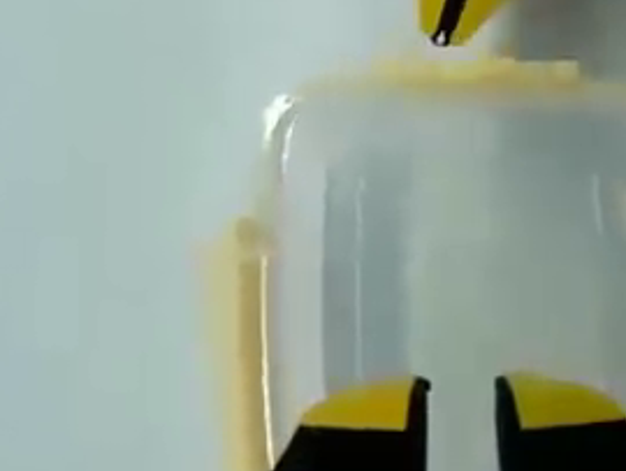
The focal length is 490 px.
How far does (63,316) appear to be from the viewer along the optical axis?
25.5cm

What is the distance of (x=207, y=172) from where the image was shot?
0.774 feet

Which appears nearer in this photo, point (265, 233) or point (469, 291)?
point (469, 291)

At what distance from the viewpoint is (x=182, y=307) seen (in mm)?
235

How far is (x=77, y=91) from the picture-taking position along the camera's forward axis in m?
0.264

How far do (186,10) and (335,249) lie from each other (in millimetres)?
155

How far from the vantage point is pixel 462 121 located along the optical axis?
0.675 feet

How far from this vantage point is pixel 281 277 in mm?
223

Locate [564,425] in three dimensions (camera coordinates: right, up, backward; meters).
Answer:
(0.045, -0.039, -0.080)

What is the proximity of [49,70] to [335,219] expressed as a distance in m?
0.214

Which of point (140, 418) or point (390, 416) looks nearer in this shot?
point (390, 416)

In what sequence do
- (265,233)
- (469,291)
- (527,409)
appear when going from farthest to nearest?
(265,233), (469,291), (527,409)

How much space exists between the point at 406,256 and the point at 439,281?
18 mm

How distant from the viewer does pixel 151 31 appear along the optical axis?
25.3 cm

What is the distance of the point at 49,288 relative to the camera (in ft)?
0.850

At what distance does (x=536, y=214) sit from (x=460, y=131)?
5.1 cm

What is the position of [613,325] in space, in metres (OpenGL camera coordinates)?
(0.127, -0.045, -0.184)

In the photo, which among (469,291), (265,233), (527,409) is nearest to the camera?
(527,409)

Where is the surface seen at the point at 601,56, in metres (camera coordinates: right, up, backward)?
(0.134, 0.083, -0.190)

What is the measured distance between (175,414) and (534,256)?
19.1 centimetres

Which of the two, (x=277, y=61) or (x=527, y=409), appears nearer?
(x=527, y=409)

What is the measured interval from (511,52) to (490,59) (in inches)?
0.43

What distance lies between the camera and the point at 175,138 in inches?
9.53
